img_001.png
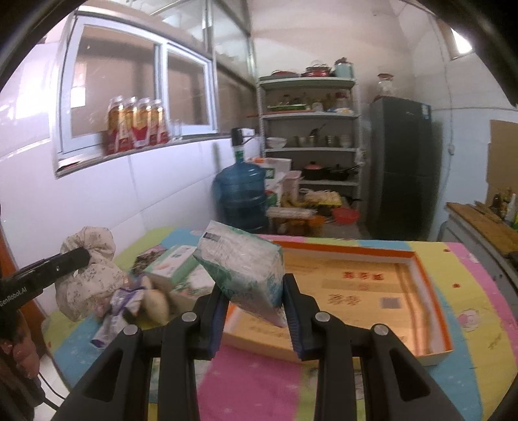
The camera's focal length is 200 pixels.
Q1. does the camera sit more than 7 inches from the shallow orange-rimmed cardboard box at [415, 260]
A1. Yes

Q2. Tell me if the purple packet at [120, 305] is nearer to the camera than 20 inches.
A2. Yes

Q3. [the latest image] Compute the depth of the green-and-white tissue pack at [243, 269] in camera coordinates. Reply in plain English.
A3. The camera is 3.6 inches from the green-and-white tissue pack at [243, 269].

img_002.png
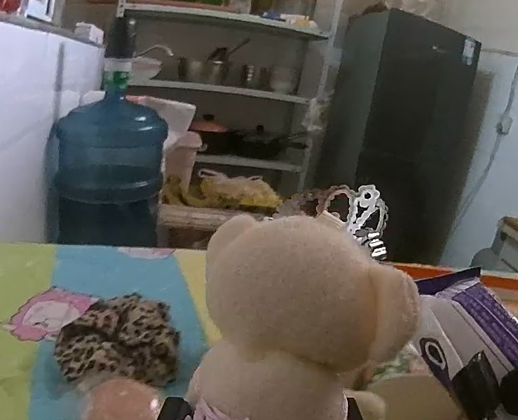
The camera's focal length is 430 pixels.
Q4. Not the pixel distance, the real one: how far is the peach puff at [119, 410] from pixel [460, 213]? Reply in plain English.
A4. Best guess: 96.8 inches.

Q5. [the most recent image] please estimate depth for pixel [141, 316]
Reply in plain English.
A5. Depth: 11.4 inches.

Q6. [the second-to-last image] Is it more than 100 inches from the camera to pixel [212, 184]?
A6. No

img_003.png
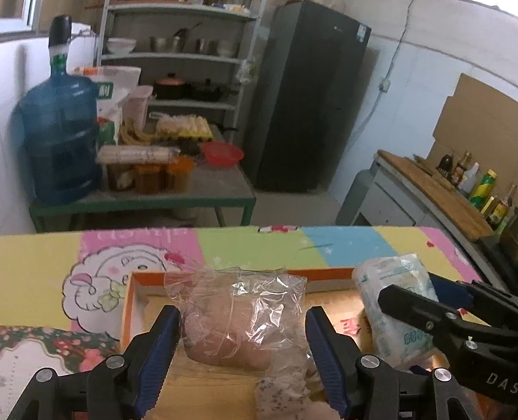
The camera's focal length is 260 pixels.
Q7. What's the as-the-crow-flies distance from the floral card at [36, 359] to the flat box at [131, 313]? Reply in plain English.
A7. Just about 3.1 inches.

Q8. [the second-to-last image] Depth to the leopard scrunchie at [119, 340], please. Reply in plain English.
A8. About 10.8 inches from the camera.

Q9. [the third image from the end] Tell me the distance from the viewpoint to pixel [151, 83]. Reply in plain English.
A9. Somewhere near 24.5 inches.

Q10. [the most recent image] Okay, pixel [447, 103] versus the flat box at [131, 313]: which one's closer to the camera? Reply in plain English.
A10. The flat box at [131, 313] is nearer the lens.

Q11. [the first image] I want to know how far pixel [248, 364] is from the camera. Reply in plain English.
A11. Around 7.6 inches.

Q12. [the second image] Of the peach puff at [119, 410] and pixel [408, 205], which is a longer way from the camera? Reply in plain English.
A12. That would be pixel [408, 205].

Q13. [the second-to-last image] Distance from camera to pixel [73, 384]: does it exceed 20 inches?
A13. No

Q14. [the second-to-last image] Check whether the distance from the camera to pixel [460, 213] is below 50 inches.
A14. No

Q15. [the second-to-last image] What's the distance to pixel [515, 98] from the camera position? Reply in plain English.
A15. I'd say 76.5 inches.

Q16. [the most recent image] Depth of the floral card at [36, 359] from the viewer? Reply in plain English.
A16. 2.9 inches, roughly.

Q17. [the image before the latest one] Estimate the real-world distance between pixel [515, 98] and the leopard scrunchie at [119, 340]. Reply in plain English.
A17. Looks like 91.0 inches.

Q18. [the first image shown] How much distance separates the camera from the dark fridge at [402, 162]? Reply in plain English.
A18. Looks like 55.5 inches.

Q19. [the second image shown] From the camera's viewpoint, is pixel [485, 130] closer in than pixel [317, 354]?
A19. No

